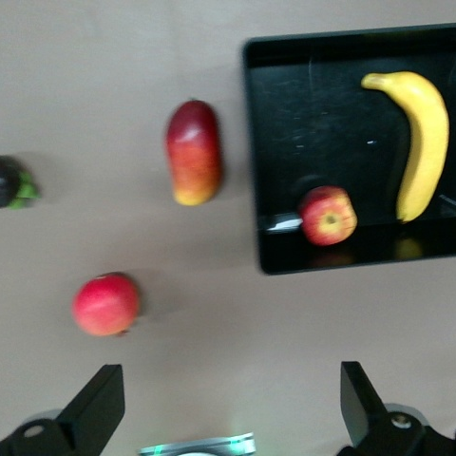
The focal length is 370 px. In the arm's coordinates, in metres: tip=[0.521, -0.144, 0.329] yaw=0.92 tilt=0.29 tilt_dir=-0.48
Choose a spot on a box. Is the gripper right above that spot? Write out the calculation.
Box: pixel (323, 130)
Where the gripper would land: (235, 185)
Gap right in the picture ~ 0.112 m
Gap up in the picture ~ 0.066 m
Picture right, in the arm's axes = (cos(yaw), sin(yaw)) = (cos(0.92), sin(0.92)) = (0.606, 0.796)
Picture up, in the arm's axes = (-sin(yaw), cos(yaw)) = (-0.796, 0.606)
Move = gap right * picture right + gap up * picture up = 0.112 * (0.606, 0.796) + 0.066 * (-0.796, 0.606) = (0.015, 0.129) m
New position = tip + move = (0.521, -0.144) + (0.015, 0.129) = (0.536, -0.015) m
Distance to move = sqrt(0.015**2 + 0.129**2) = 0.130 m
Lined up (within 0.02 m)? 0.130 >= 0.02, so no
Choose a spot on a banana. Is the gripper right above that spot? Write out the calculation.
Banana: pixel (409, 89)
Where the gripper would land: (235, 185)
Gap right in the picture ~ 0.204 m
Gap up in the picture ~ 0.112 m
Picture right, in the arm's axes = (cos(yaw), sin(yaw)) = (cos(0.92), sin(0.92)) = (0.606, 0.796)
Picture up, in the arm's axes = (-sin(yaw), cos(yaw)) = (-0.796, 0.606)
Move = gap right * picture right + gap up * picture up = 0.204 * (0.606, 0.796) + 0.112 * (-0.796, 0.606) = (0.034, 0.230) m
New position = tip + move = (0.521, -0.144) + (0.034, 0.230) = (0.555, 0.086) m
Distance to move = sqrt(0.034**2 + 0.230**2) = 0.232 m
Lined up (within 0.02 m)? 0.232 >= 0.02, so no
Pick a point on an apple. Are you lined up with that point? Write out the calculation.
Apple: pixel (327, 213)
Where the gripper would land: (235, 185)
Gap right in the picture ~ 0.106 m
Gap up in the picture ~ -0.021 m
Picture right, in the arm's axes = (cos(yaw), sin(yaw)) = (cos(0.92), sin(0.92)) = (0.606, 0.796)
Picture up, in the arm's axes = (-sin(yaw), cos(yaw)) = (-0.796, 0.606)
Move = gap right * picture right + gap up * picture up = 0.106 * (0.606, 0.796) + (-0.021) * (-0.796, 0.606) = (0.081, 0.072) m
New position = tip + move = (0.521, -0.144) + (0.081, 0.072) = (0.602, -0.072) m
Distance to move = sqrt(0.081**2 + 0.072**2) = 0.108 m
Lined up (within 0.02 m)? 0.108 >= 0.02, so no
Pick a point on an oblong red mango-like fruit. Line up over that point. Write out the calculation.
Oblong red mango-like fruit: pixel (192, 135)
Where the gripper would land: (235, 185)
Gap right in the picture ~ -0.043 m
Gap up in the picture ~ 0.071 m
Picture right, in the arm's axes = (cos(yaw), sin(yaw)) = (cos(0.92), sin(0.92)) = (0.606, 0.796)
Picture up, in the arm's axes = (-sin(yaw), cos(yaw)) = (-0.796, 0.606)
Move = gap right * picture right + gap up * picture up = -0.043 * (0.606, 0.796) + 0.071 * (-0.796, 0.606) = (-0.083, 0.009) m
New position = tip + move = (0.521, -0.144) + (-0.083, 0.009) = (0.438, -0.135) m
Distance to move = sqrt((-0.083)**2 + 0.009**2) = 0.083 m
Lined up to begin with (within 0.02 m)? 0.083 >= 0.02, so no
